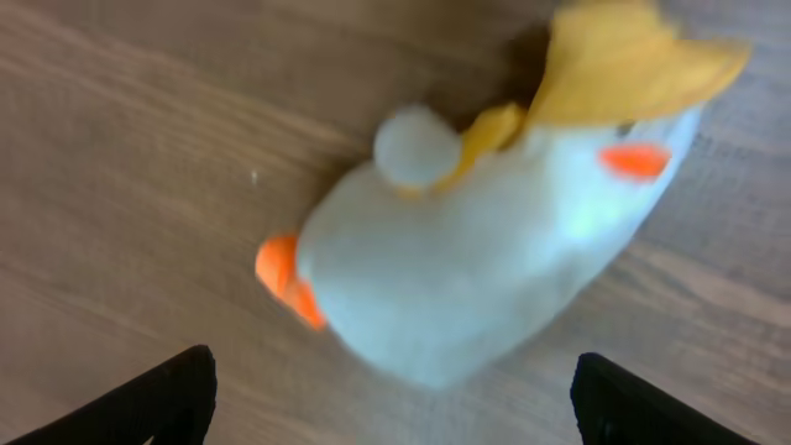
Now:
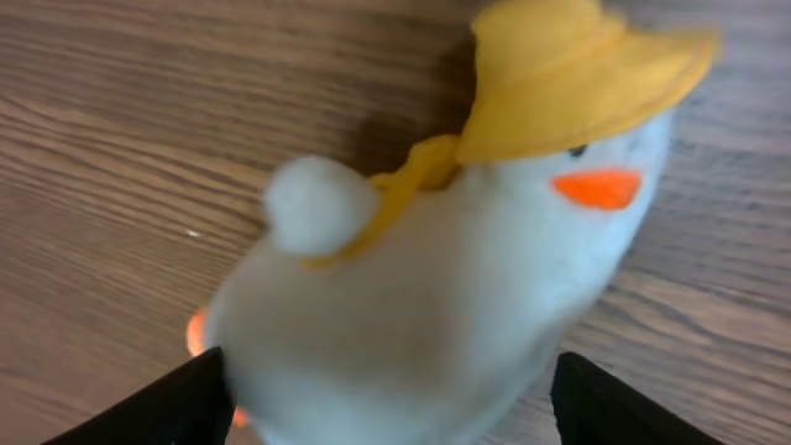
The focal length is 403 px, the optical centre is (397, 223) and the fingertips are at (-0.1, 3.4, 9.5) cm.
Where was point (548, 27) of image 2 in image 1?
[616, 27]
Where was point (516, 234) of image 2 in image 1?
[565, 192]
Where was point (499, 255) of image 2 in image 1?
[551, 207]
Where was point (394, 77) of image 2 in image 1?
[463, 53]
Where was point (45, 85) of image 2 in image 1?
[132, 28]
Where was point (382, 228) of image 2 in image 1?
[460, 174]
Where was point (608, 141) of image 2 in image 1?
[652, 123]
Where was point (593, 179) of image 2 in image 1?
[633, 153]
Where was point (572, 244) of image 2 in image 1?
[607, 204]
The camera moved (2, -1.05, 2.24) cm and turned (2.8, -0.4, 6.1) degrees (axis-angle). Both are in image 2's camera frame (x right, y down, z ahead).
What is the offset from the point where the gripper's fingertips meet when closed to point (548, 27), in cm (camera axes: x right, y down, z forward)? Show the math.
Same point in image 1: (616, 27)
Lens distortion: small
With the camera's turn undone = (616, 27) rotated by (-2.8, 0.4, -6.1) degrees = (594, 28)
Parallax in x = 594 - 548 = 46 px
Pixels from centre = 594 - 397 = 197 px
Depth = (focal length · move right - pixels from centre · move ahead) / parallax = (403 · 2 - 197 · 2.24) / 46 = (806 - 441.28) / 46 = 364.72 / 46 = 7.9 cm
Right of the camera = (x - centre x) · depth / focal length = (548 - 397) · 7.9 / 403 = 3.0 cm
Down from the camera = (y - centre y) · depth / focal length = (27 - 223) · 7.9 / 403 = -3.8 cm
Offset = (right, down, depth) - fingertips = (3.0, -3.8, 7.9) - (-0.1, 3.4, 9.5) = (3.1, -7.2, -1.6) cm
Between the fingers? no
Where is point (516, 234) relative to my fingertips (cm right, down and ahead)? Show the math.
Same point in image 1: (565, 192)
Lens distortion: small
With the camera's turn undone = (565, 192) rotated by (-2.8, 0.4, -6.1) degrees = (564, 194)
Parallax in x = 564 - 516 = 48 px
Pixels from centre = 564 - 397 = 167 px
Depth = (focal length · move right - pixels from centre · move ahead) / parallax = (403 · 2 - 167 · 2.24) / 48 = (806 - 374.08) / 48 = 431.92 / 48 = 9.0 cm
Right of the camera = (x - centre x) · depth / focal length = (516 - 397) · 9.0 / 403 = 2.7 cm
Down from the camera = (y - centre y) · depth / focal length = (234 - 223) · 9.0 / 403 = 0.2 cm
Offset = (right, down, depth) - fingertips = (2.7, 0.2, 9.0) - (-0.1, 3.4, 9.5) = (2.8, -3.2, -0.5) cm
Between the fingers? no
